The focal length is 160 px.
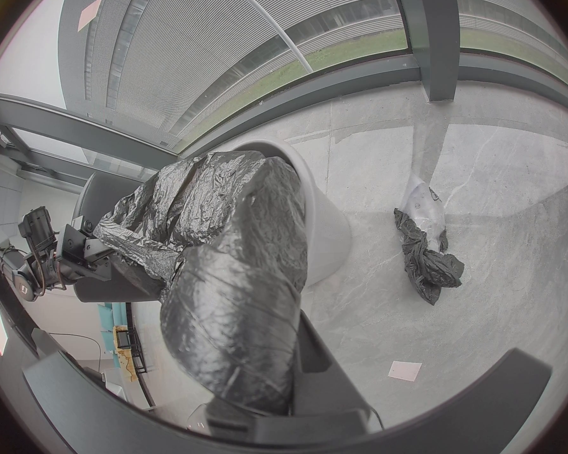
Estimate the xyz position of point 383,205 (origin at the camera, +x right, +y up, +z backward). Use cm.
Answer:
(19.9, 4.2, -29.7)

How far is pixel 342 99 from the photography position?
1.222 ft

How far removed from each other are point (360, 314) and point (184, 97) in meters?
0.934

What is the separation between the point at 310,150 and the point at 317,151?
0.025 metres

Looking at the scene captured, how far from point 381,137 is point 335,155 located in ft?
0.383

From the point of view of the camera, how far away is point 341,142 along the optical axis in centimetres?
36.8

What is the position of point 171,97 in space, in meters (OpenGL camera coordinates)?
(-0.476, 0.545, -0.493)

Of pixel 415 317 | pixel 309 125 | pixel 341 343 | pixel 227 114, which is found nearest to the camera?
pixel 415 317

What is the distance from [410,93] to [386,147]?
176 mm

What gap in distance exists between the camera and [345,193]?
349mm

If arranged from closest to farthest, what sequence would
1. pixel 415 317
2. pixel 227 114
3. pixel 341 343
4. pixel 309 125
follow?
pixel 415 317, pixel 341 343, pixel 309 125, pixel 227 114

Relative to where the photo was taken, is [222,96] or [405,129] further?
[222,96]

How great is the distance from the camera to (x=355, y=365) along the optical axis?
0.274m

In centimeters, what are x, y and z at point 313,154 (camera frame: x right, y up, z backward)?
(7.9, 19.2, -41.0)

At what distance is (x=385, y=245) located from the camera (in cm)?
28.6

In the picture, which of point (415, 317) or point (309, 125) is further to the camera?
point (309, 125)

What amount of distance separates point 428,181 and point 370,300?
0.259 meters

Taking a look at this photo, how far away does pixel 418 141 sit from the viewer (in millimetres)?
260

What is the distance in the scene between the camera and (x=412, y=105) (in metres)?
0.263

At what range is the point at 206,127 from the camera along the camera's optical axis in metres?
0.719

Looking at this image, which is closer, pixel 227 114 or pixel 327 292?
pixel 327 292

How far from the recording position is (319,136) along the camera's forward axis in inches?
15.98

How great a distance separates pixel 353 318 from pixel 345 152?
1.217 ft
